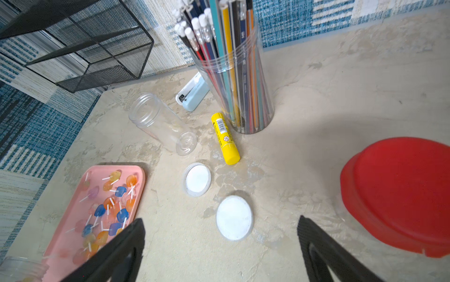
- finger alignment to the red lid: 11.7 centimetres right and 1.0 centimetres up.
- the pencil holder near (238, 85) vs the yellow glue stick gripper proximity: The pencil holder.
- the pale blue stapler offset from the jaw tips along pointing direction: 29.9 centimetres.
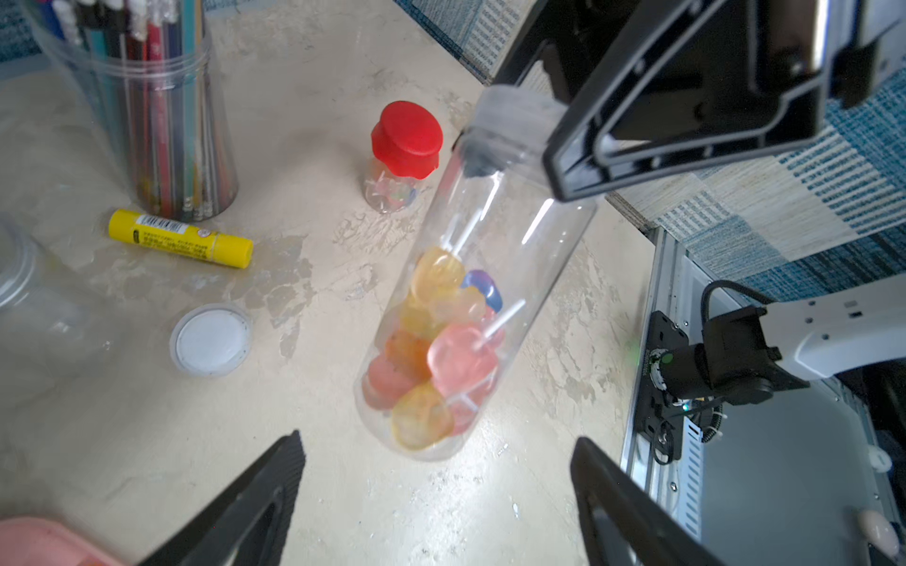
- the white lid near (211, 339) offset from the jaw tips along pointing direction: 14.5 centimetres.
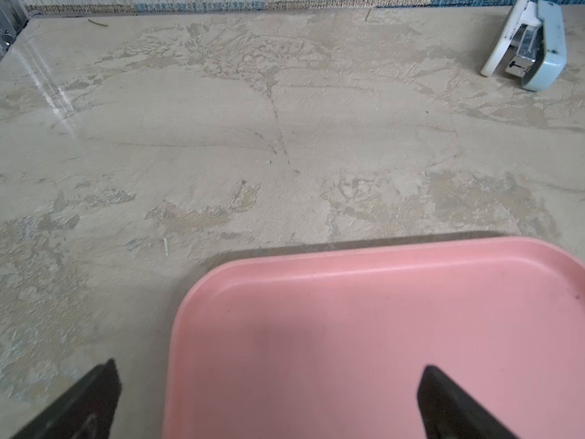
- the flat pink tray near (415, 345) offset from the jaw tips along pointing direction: 4.0 centimetres.
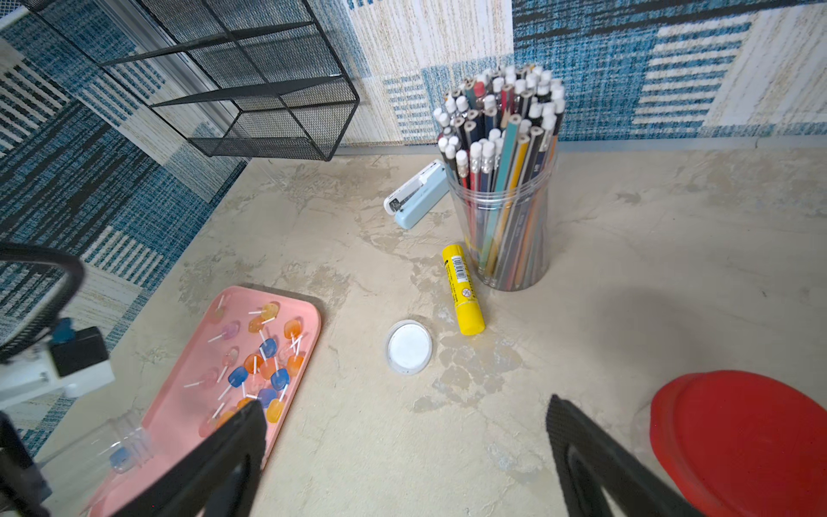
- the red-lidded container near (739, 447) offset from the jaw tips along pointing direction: 2.6 centimetres.
